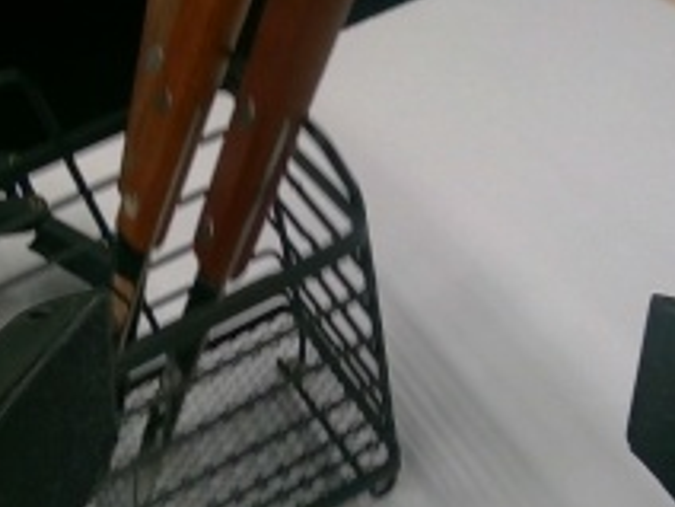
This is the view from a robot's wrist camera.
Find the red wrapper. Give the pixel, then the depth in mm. I don't see any red wrapper in this image.
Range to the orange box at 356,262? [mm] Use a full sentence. I can't see the orange box here.
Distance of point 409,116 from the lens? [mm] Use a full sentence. Point 409,116 lies at roughly 377 millimetres from the camera.
